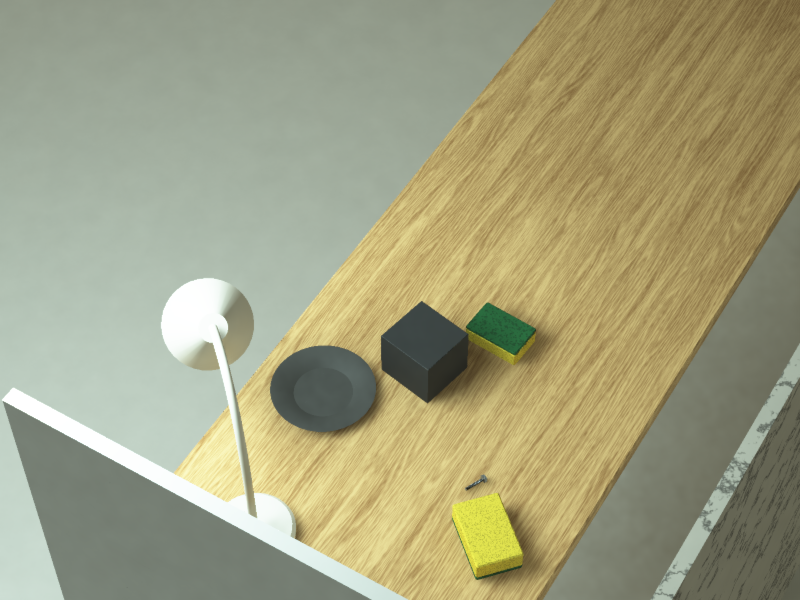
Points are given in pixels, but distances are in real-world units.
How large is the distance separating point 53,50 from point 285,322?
1.027 metres

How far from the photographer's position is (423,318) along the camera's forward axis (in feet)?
8.524

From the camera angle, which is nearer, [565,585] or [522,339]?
[522,339]

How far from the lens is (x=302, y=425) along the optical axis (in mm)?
2566

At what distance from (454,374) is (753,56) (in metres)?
0.866

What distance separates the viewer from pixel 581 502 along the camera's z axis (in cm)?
250.0

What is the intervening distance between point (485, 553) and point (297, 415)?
36.2 cm

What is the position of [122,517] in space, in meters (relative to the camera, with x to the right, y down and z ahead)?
(-0.328, 0.257, 2.095)

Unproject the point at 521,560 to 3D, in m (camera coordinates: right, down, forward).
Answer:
(0.166, 0.356, 2.419)

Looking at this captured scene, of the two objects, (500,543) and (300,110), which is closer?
(500,543)

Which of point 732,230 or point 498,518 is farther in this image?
point 732,230

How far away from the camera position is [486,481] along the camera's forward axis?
8.251 ft

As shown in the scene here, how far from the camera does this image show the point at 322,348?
2652 mm

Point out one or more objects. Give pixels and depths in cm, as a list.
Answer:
- plate [323, 388]: 261.9 cm

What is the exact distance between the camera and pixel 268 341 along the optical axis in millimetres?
3756

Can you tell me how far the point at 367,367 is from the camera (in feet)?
8.628

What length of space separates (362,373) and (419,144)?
1.559 metres

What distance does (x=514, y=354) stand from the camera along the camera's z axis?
8.615 feet
